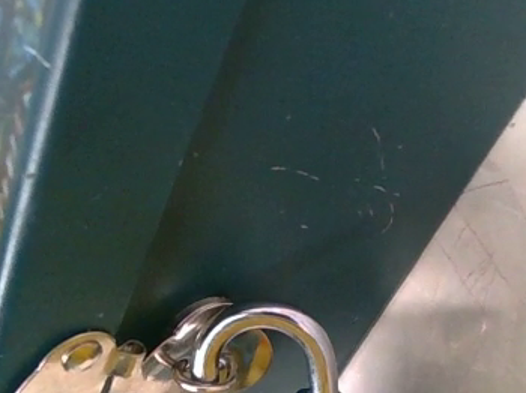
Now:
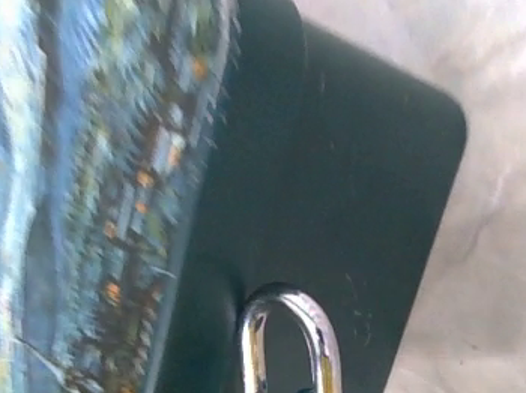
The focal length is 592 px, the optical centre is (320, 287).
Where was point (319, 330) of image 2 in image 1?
moved
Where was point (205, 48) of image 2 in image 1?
out of view
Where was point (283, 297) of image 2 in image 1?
moved
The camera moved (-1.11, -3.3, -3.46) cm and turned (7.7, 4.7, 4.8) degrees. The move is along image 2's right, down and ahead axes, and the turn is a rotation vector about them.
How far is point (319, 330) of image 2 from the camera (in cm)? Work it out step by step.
In image 1: it moved, so can't triangulate
Estimated depth: about 8.6 cm
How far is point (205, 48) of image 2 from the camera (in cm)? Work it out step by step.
In image 1: out of view, so can't triangulate
Estimated depth: about 8.0 cm
